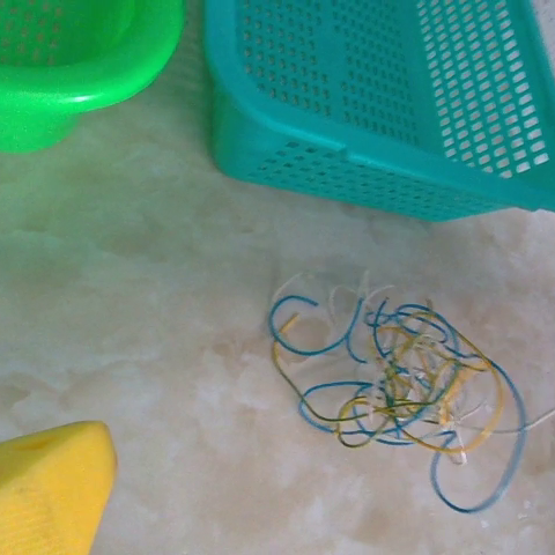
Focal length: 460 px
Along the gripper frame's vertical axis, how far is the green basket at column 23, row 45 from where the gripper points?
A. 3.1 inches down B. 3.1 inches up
B.
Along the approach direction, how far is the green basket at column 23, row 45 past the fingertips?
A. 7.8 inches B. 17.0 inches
A.
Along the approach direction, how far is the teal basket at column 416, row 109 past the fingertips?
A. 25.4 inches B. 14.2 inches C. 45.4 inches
B.
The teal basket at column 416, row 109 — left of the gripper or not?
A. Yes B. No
B.
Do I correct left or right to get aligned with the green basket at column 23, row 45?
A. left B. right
A.
